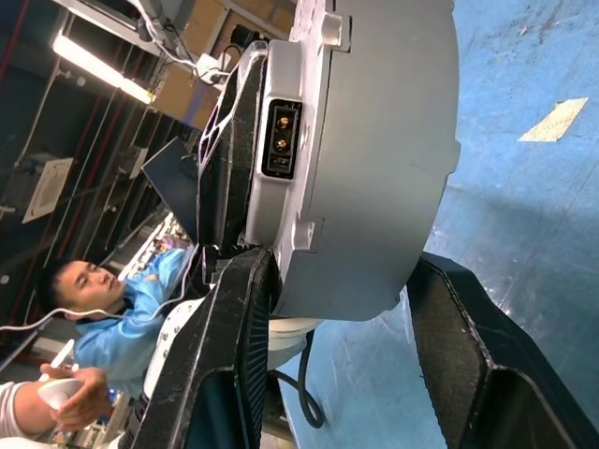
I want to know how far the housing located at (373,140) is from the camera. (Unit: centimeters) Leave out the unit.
7

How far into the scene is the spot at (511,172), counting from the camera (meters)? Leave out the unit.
0.21

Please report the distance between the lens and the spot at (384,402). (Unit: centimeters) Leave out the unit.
22

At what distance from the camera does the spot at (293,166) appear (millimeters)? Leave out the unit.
85

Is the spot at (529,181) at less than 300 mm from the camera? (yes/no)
Yes

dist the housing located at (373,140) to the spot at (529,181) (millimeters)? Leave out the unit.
163

